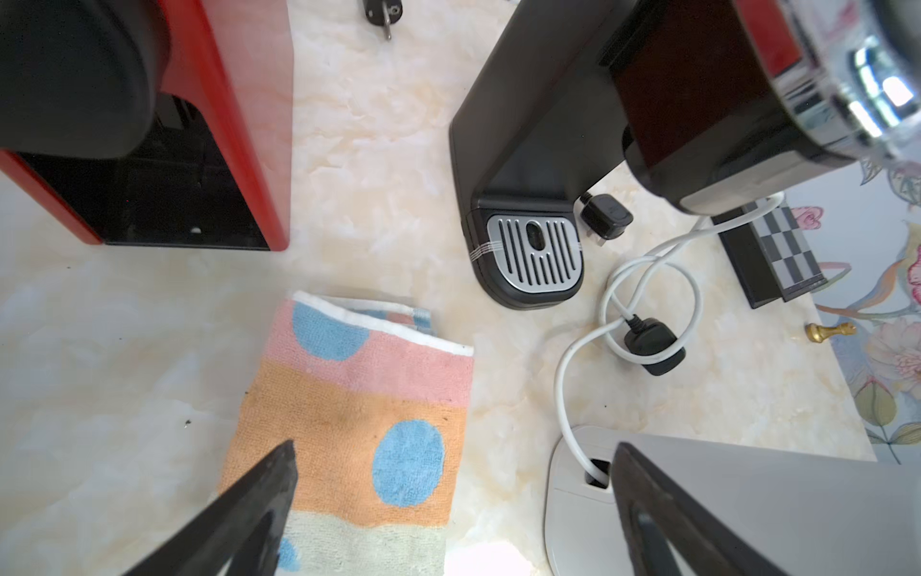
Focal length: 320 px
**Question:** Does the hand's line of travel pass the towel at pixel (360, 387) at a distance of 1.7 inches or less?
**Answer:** No

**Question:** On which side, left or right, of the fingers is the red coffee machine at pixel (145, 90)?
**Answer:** left

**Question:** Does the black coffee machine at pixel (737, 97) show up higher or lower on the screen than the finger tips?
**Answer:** Higher

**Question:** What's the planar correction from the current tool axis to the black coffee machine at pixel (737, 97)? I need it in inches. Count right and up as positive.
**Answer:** [+4, +4]

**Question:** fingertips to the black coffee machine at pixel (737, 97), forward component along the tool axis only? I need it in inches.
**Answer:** 3

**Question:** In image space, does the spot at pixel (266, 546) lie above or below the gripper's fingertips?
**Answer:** Below

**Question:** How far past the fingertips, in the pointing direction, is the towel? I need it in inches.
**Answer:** 3

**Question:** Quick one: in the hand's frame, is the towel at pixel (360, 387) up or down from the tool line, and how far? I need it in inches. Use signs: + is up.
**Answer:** -2

